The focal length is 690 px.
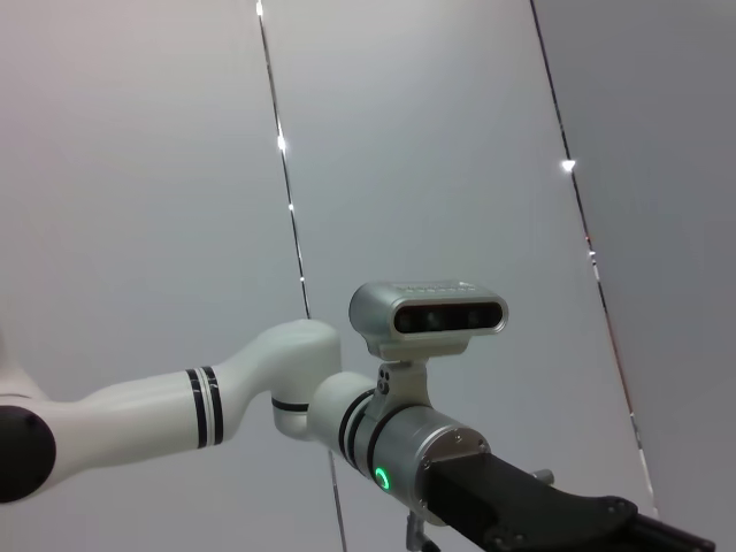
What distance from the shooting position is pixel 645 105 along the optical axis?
0.814 meters

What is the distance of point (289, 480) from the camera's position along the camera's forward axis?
2.739 feet

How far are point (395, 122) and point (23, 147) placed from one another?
1.537 feet

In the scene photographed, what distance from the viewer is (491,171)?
97.0 cm

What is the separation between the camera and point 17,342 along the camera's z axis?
806mm

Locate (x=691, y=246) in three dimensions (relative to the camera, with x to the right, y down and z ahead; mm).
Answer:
(346, -34, 769)

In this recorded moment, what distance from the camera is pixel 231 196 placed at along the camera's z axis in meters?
0.897

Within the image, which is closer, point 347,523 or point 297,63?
point 347,523

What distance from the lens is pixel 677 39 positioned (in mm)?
747

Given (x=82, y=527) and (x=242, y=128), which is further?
(x=242, y=128)

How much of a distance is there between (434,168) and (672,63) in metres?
0.321

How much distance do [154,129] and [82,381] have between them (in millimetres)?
324

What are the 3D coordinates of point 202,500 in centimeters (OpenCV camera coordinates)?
(-20.0, 25.9, 81.3)

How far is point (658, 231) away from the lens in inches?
32.30

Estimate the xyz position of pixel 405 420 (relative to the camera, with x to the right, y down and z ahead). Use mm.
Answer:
(19, 93, 454)

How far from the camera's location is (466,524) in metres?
0.389

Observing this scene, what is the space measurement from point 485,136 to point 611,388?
1.258ft

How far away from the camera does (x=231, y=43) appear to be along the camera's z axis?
941 millimetres

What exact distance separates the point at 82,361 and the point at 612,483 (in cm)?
67.4

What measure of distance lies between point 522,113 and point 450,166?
13.9cm
